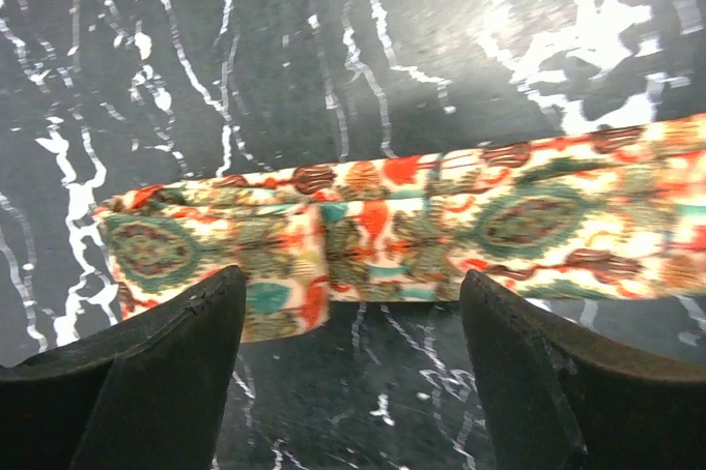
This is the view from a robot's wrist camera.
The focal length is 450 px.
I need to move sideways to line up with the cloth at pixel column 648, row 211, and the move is 0.101 m right.
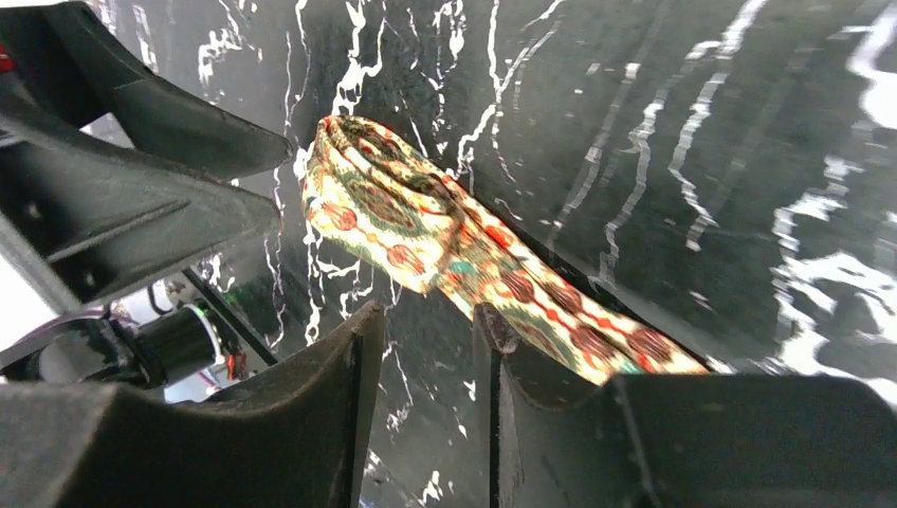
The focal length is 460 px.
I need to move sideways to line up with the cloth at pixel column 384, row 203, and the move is 0.017 m left.
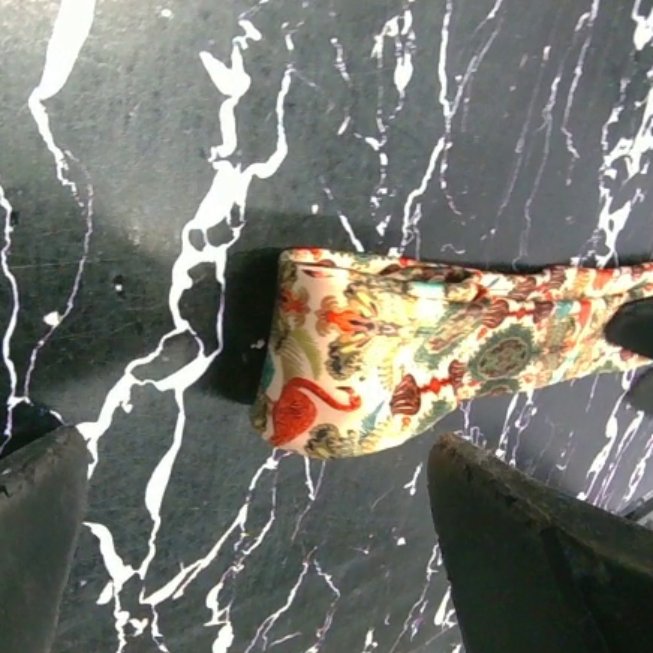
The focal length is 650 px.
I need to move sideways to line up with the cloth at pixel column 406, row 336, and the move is 0.037 m right.
